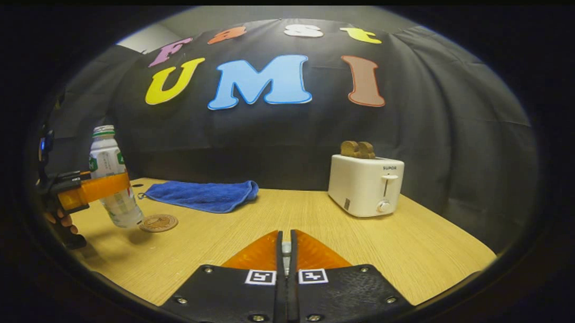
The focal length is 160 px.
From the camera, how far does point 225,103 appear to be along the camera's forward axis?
533 mm

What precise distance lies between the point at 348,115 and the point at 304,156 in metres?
0.231

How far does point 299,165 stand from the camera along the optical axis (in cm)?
55.1

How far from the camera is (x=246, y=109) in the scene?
0.532 m

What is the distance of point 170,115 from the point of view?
21.63 inches

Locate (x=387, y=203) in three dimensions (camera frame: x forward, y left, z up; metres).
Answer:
(0.311, -0.243, -0.103)

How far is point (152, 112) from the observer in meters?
0.488

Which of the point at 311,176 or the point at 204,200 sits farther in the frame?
the point at 311,176

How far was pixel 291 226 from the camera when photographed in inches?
12.15

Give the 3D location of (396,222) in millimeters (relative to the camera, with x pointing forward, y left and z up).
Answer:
(292, -279, -159)

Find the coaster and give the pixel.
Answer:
(159, 222)

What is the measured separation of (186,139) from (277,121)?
39.3 cm

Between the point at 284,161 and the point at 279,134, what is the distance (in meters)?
0.106

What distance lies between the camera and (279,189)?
576 millimetres

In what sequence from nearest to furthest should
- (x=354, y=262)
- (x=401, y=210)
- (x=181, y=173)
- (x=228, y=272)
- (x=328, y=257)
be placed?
(x=228, y=272)
(x=328, y=257)
(x=354, y=262)
(x=401, y=210)
(x=181, y=173)

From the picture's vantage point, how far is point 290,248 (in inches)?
3.88

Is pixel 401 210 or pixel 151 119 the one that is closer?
pixel 401 210

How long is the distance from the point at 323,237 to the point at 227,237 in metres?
0.181
